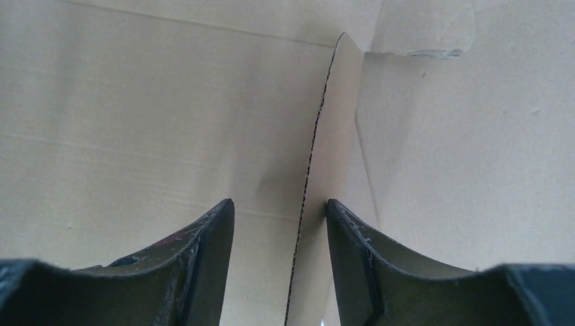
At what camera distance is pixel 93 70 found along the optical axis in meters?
0.178

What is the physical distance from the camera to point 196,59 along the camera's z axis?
0.177m

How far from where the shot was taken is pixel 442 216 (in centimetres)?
20.8

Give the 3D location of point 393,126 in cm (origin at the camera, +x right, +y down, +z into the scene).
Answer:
(6.9, -2.5, 19.2)

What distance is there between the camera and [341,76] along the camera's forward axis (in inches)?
6.77

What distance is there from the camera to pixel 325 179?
17.1 centimetres

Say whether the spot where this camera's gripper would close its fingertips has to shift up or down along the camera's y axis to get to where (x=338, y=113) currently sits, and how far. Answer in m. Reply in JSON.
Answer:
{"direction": "up", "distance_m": 0.051}

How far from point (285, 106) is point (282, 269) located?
0.111m

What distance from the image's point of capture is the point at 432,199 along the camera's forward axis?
8.06 inches

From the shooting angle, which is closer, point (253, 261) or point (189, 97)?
point (189, 97)

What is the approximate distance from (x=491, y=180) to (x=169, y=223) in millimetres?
221

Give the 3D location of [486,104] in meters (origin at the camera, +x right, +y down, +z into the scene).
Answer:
(0.126, -0.038, 0.184)

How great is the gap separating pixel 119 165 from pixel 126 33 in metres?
0.081

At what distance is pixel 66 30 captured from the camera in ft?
0.568

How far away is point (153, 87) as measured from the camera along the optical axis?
179mm

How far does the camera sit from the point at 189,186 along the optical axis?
0.192 m

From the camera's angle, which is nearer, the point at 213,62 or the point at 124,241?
the point at 213,62

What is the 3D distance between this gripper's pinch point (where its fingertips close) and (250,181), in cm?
4.8

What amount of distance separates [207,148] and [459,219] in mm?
182

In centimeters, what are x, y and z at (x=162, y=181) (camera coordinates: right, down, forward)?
(-8.2, 1.1, 19.2)

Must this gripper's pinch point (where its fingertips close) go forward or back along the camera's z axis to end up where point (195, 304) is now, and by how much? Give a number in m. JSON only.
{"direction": "back", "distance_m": 0.066}

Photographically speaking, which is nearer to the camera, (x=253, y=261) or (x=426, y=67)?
(x=426, y=67)

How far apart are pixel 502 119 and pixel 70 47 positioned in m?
0.272

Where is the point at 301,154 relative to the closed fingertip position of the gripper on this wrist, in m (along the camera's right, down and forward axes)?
(0.013, -0.027, 0.039)

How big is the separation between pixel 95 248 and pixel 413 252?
0.703 feet
